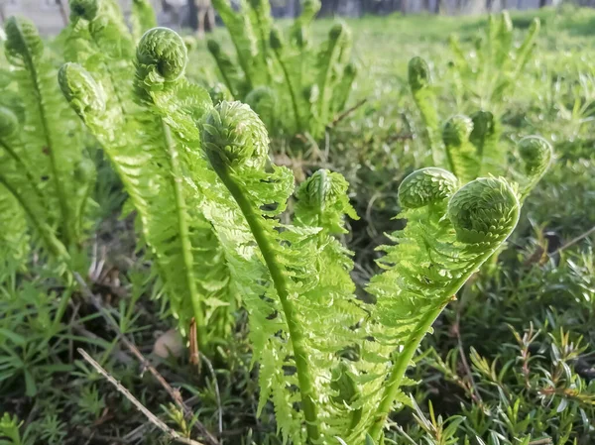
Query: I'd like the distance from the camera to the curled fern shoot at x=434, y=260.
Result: 43.3 cm
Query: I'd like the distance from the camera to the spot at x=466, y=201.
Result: 39.3 cm
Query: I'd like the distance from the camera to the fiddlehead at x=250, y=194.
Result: 40.5 cm
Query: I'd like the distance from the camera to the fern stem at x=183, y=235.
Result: 55.9 cm
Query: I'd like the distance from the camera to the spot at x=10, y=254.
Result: 68.2 cm
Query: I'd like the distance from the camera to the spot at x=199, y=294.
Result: 58.1 cm
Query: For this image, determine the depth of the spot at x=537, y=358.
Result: 58.9 cm
